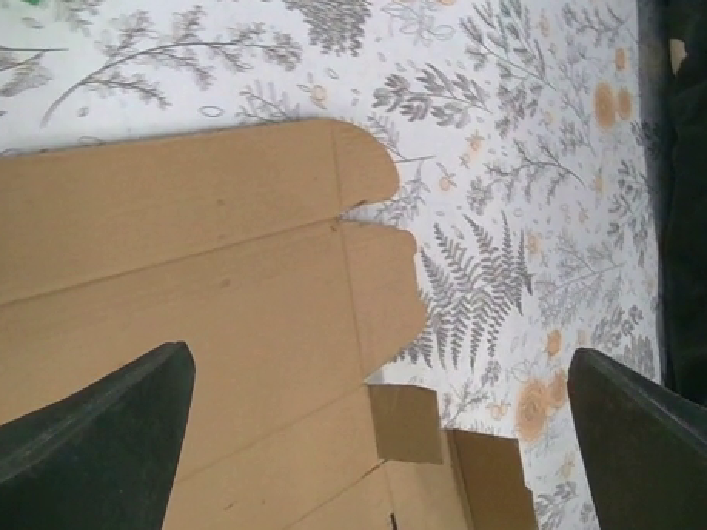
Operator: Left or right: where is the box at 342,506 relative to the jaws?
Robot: left
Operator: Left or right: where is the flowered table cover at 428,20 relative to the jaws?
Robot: right
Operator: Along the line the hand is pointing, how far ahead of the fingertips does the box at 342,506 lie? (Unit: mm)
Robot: approximately 50 millimetres
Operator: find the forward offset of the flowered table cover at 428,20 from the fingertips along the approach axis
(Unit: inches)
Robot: approximately 11.3 inches
